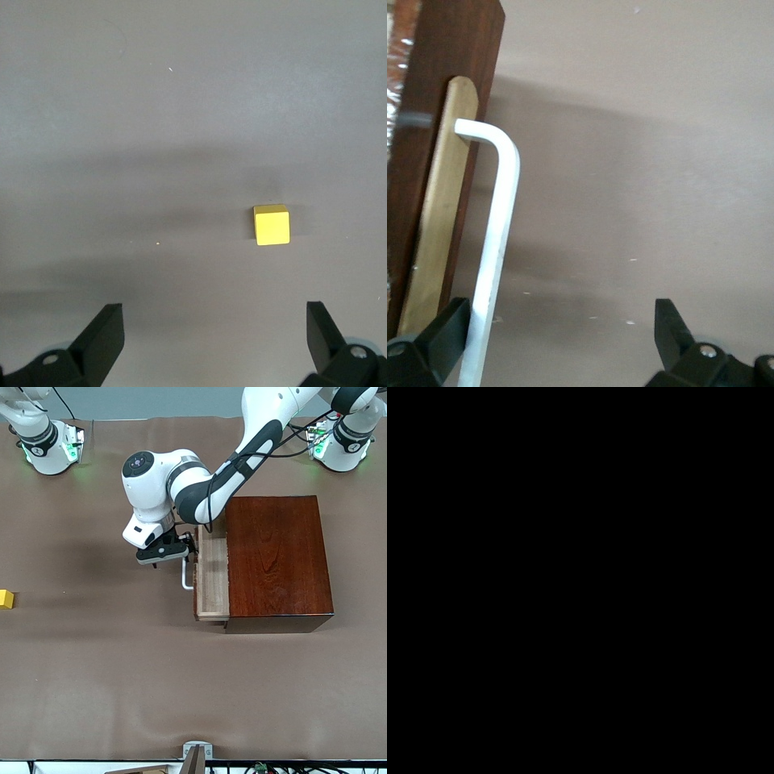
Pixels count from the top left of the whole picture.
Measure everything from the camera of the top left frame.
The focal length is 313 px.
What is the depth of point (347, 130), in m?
0.479
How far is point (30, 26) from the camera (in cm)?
45.0
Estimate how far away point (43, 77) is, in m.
0.465
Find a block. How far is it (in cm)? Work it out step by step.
Pixel: (272, 225)
Edge pixels: (254, 226), (289, 223)
Size in the image = sqrt((289 - 254)**2 + (226 - 223)**2) = 35 px
True size ~ 5.2 cm
Distance = focal length * true size / size in the image = 313 * 5.2 / 35 = 46.5 cm
